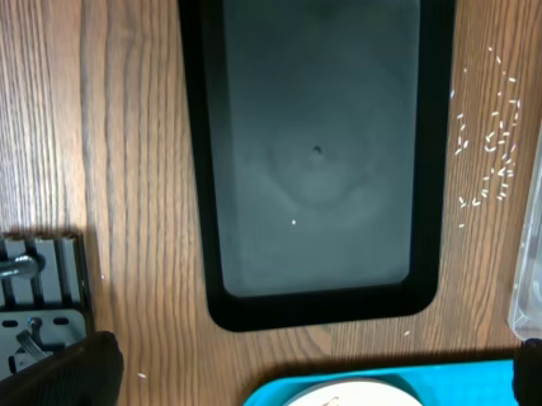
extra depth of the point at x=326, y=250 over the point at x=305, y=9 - 0.047 metres.
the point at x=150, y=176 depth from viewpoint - 0.334 metres.
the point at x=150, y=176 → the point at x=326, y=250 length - 0.155 metres.
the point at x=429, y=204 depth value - 0.349 metres.
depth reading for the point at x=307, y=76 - 0.319 metres.
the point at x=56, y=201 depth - 0.335 metres.
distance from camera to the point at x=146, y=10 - 0.305 metres.
